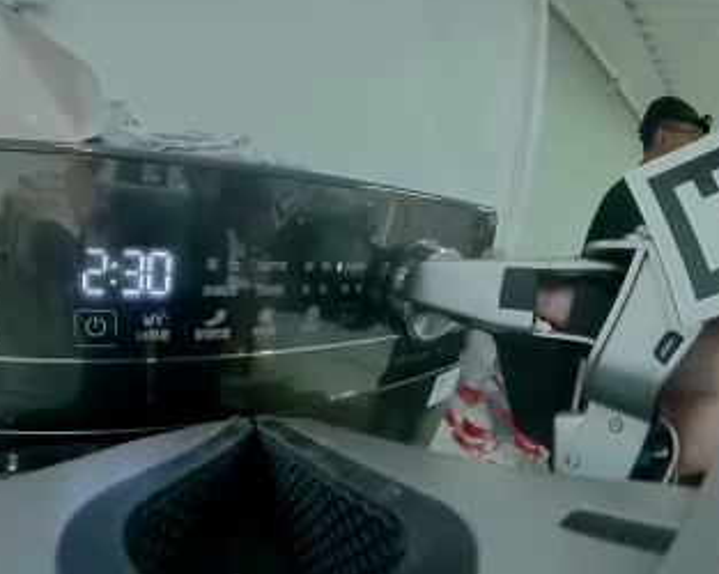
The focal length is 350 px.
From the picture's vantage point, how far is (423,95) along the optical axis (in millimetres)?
1185

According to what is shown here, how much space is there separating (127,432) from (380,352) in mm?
157

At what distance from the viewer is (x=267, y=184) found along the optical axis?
0.486 ft

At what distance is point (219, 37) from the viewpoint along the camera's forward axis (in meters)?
0.694

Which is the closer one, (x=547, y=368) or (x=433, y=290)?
(x=547, y=368)

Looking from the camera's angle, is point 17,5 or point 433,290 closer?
point 433,290

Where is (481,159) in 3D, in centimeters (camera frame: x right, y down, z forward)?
(55.1, -54.0, 151.2)

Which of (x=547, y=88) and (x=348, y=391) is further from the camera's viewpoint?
(x=547, y=88)

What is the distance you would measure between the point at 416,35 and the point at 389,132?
1.222ft

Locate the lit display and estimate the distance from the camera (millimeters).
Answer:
[127,274], 119 millimeters

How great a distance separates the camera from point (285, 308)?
17.2 centimetres

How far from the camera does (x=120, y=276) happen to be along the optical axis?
11.8cm

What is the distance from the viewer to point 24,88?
12.3 centimetres

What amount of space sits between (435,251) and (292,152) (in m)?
0.832

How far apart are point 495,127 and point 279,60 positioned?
1080mm

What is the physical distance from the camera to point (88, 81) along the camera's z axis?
0.541ft

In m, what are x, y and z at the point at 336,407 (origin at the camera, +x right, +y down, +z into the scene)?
(-0.012, 0.077, 0.221)

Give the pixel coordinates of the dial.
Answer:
(426, 324)

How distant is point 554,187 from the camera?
2154 mm
